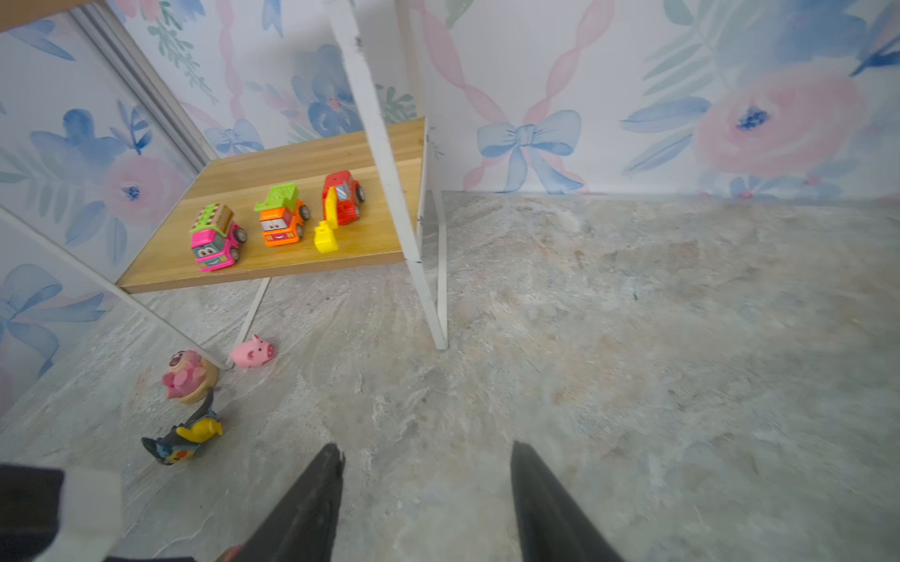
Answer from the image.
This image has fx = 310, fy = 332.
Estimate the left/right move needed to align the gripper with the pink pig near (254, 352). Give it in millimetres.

left 207mm

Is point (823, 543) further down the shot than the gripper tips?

yes

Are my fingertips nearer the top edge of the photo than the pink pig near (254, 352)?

no

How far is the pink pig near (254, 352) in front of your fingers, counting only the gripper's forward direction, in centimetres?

25.2cm

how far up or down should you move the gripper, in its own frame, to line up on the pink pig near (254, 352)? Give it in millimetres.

down 163mm

